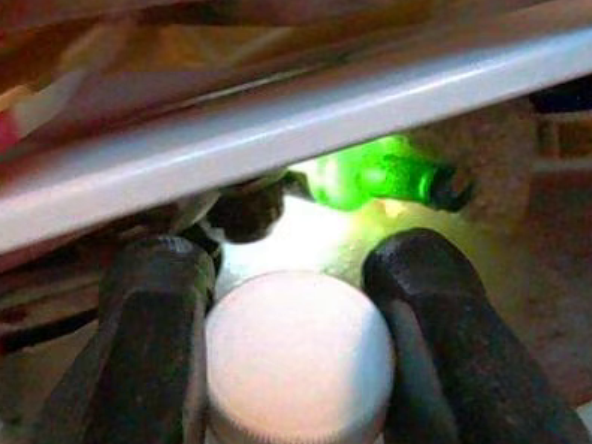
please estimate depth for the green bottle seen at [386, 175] The depth is 16.4in.
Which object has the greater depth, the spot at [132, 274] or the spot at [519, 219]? That would be the spot at [519, 219].
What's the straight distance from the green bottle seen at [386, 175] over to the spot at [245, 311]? It comes to 13.6in.
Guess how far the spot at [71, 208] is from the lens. About 3.1in from the camera.
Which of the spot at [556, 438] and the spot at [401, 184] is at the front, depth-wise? That's the spot at [556, 438].
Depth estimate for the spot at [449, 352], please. The spot at [449, 352] sits about 2.7in away.
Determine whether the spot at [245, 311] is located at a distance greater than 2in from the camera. Yes.
